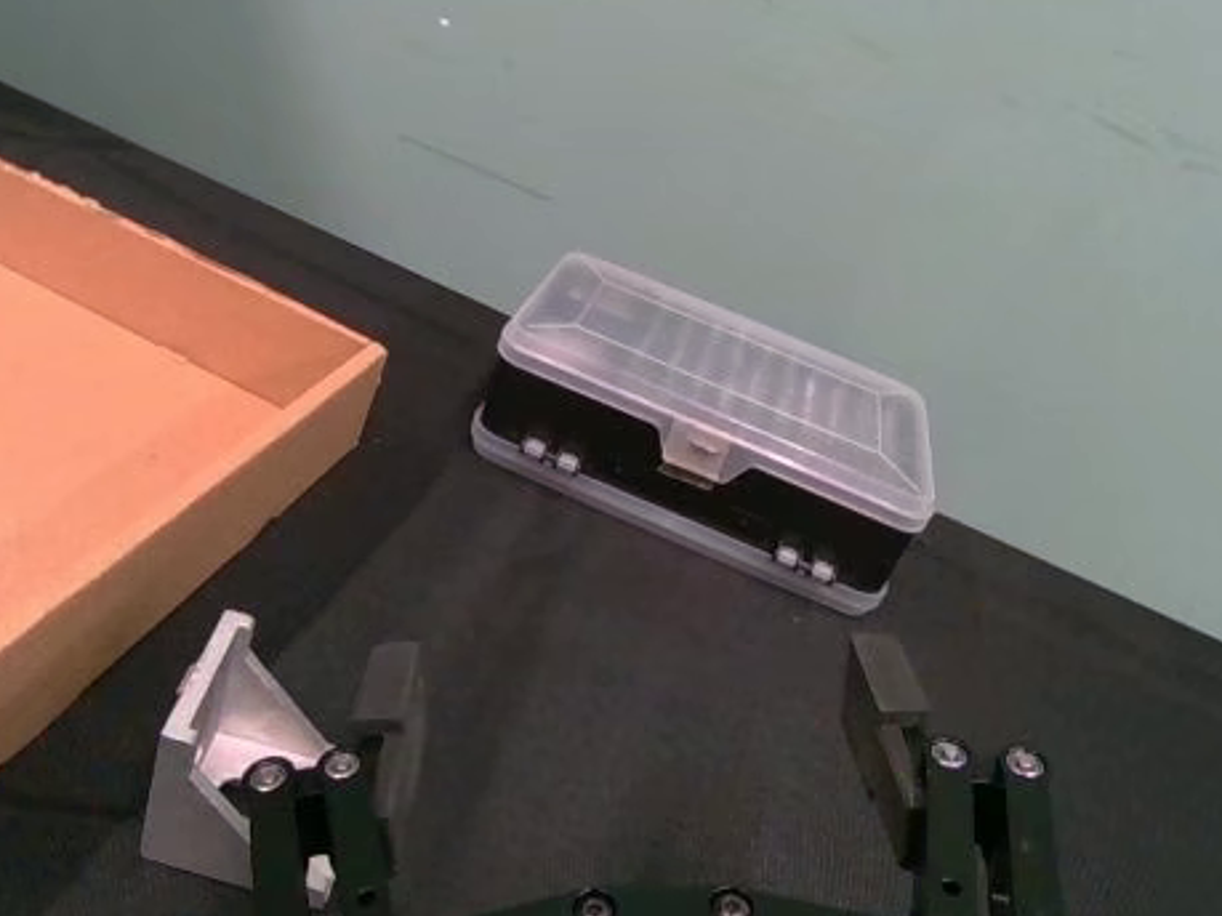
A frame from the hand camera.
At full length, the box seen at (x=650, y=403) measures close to 15.0 centimeters.
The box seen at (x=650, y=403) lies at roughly 34.8 centimeters from the camera.
